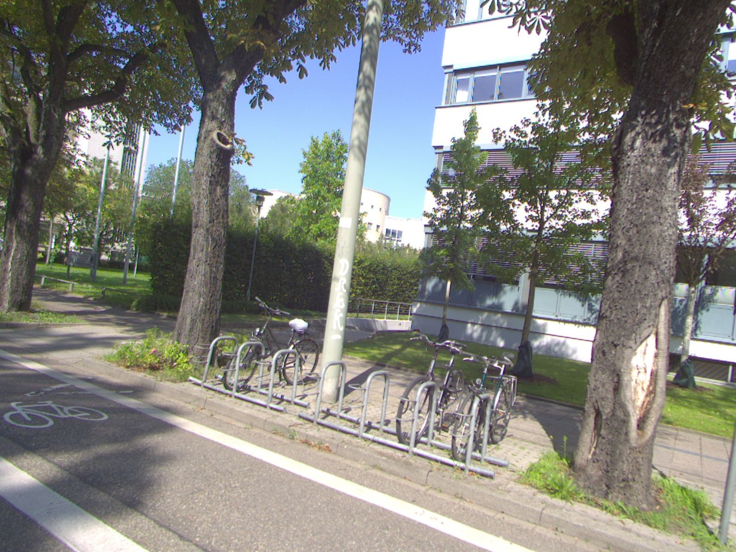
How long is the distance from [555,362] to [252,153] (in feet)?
33.1

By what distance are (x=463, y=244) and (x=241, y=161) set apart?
8822 mm

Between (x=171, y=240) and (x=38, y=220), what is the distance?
220 inches

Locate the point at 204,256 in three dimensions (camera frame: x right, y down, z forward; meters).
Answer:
(-2.42, -0.26, 7.51)

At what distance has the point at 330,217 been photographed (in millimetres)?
32227

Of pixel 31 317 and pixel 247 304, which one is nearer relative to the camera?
pixel 31 317

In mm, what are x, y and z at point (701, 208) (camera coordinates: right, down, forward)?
(7944, -1547, 11434)

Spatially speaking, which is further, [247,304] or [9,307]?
[247,304]

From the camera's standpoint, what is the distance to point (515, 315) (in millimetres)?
16995

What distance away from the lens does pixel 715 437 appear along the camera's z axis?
7063 mm

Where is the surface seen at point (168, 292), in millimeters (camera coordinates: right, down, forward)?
(-6577, 543, 16719)

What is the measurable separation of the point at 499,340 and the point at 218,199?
12.3m

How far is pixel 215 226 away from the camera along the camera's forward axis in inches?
298

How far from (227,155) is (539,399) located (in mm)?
6418

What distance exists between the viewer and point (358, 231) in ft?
21.4

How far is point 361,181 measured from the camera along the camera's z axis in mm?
6584

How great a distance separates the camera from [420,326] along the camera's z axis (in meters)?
19.1

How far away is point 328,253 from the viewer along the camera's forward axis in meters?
22.2

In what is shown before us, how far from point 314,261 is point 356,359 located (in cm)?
1140

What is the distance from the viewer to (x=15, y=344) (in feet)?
27.4

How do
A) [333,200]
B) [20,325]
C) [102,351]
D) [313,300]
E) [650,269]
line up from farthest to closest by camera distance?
[333,200]
[313,300]
[20,325]
[102,351]
[650,269]

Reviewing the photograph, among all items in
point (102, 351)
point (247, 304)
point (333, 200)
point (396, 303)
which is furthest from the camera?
point (333, 200)

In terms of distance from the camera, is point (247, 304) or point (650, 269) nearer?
point (650, 269)
